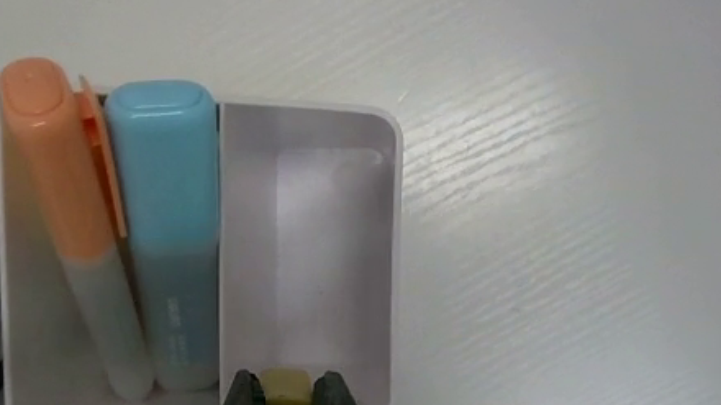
Input: Is the blue marker near (x=163, y=122) narrower than a width of 0.009 m?
Output: No.
Input: Can you confirm whether the orange marker near (x=56, y=127) is narrower than 0.03 m?
Output: Yes.
Input: With respect to the blue marker near (x=163, y=122), what is the relative position of the orange marker near (x=56, y=127) along the camera's left/right, up/down and forward/back axes?
Output: 0.019 m left / 0.003 m down / 0.010 m back.
